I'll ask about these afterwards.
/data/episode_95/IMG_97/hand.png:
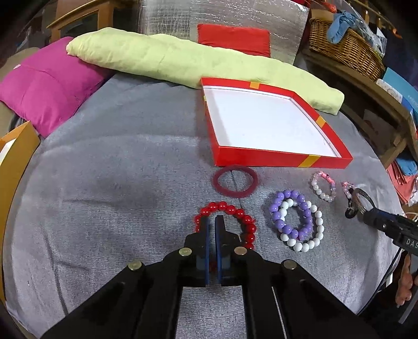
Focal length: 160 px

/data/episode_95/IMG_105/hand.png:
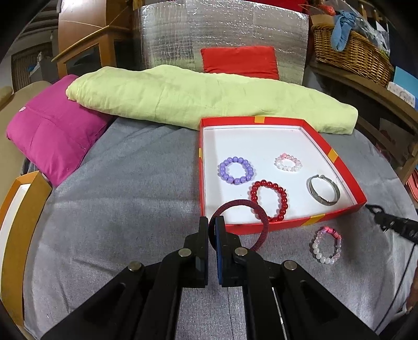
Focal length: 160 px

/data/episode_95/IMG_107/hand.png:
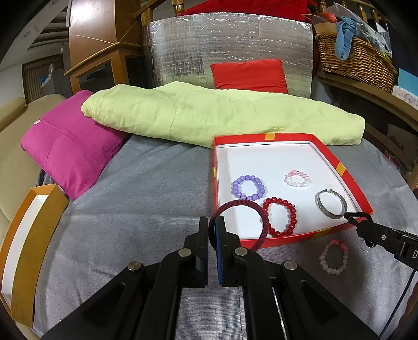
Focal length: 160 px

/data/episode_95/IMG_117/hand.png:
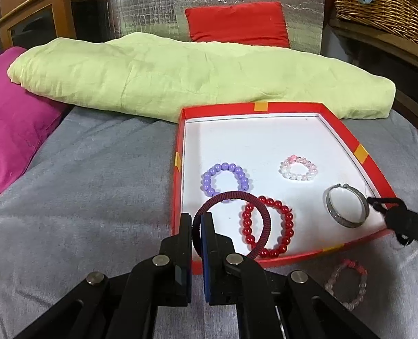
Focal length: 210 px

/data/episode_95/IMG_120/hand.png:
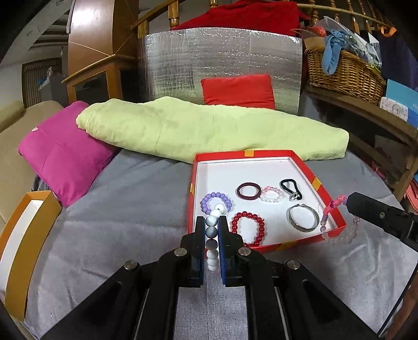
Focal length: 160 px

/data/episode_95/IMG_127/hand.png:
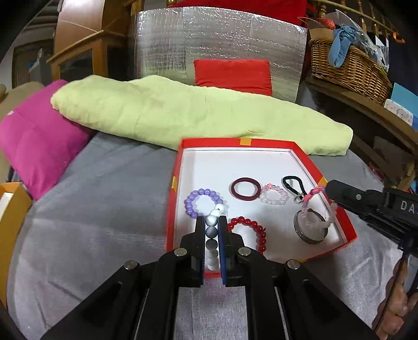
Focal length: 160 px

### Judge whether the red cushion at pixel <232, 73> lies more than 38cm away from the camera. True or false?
true

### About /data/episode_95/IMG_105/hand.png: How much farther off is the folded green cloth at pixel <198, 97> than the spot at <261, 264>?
26.2cm

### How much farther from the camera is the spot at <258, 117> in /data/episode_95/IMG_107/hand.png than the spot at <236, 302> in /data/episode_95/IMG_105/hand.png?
25.0cm

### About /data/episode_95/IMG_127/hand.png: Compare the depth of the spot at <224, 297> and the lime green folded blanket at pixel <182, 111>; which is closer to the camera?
the spot at <224, 297>

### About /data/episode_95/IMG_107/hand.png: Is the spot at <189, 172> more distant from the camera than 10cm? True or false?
true

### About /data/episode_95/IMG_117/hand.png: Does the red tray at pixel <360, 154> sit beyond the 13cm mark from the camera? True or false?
true

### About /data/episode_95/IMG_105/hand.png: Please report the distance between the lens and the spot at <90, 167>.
26.9cm

